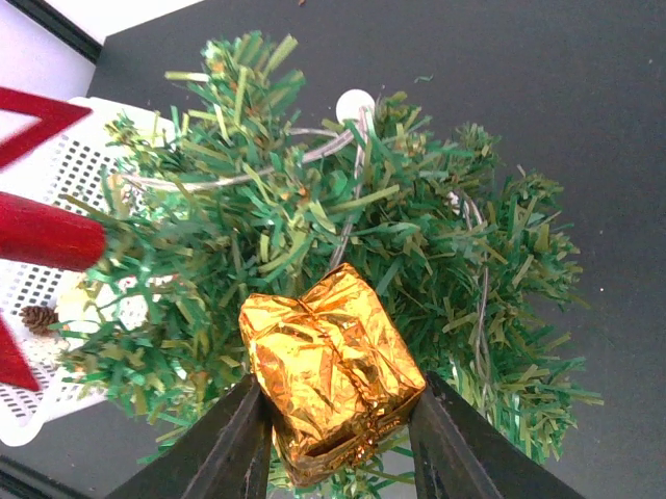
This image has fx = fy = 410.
Weighing point (491,271) against point (17,449) for camera distance, the nearer is point (491,271).
Between point (146,59) and point (28,243), the object deeper in the scene is point (146,59).
Taking depth into account, point (146,59) and point (310,70) are 35.1 centimetres apart.
The picture puts point (310,70) at a depth of 49.1 centimetres.
Point (527,124) and point (491,271) are 28.1 centimetres apart.
Point (73,291) is at a depth of 52.7 centimetres.
Point (28,243) and point (17,449) are 64.8 centimetres apart.
The estimated depth of point (527,124) from the camera is 35.2 centimetres.
